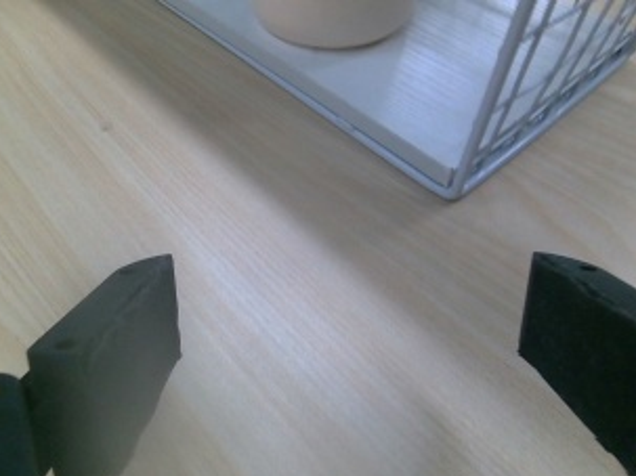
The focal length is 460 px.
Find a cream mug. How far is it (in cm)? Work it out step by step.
Location: (318, 24)
Edges: (263, 24), (404, 24)
Apparent span = 404 − 263 = 141 px
Real span ≈ 6.8 cm
Distance from the camera = focal length × real span ÷ apparent span = 460 × 6.8 ÷ 141 = 22.2 cm
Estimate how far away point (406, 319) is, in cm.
15.1
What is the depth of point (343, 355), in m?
0.144
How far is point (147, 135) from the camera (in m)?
0.204
